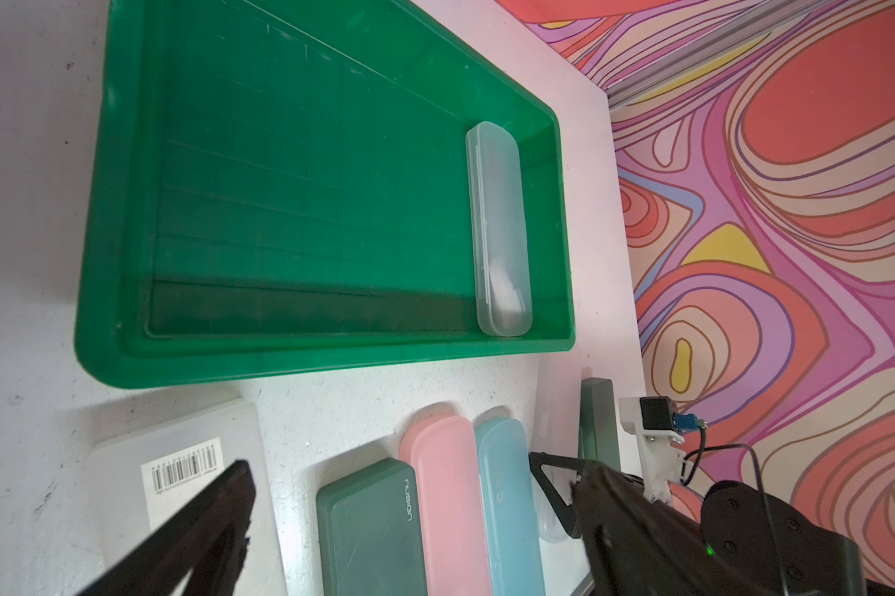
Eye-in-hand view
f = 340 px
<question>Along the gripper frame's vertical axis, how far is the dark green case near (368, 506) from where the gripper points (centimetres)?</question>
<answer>13.5 centimeters down</answer>
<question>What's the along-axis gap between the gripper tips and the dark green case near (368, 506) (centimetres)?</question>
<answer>7.7 centimeters</answer>
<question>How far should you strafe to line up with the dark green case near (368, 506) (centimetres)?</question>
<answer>3.1 centimeters to the left</answer>
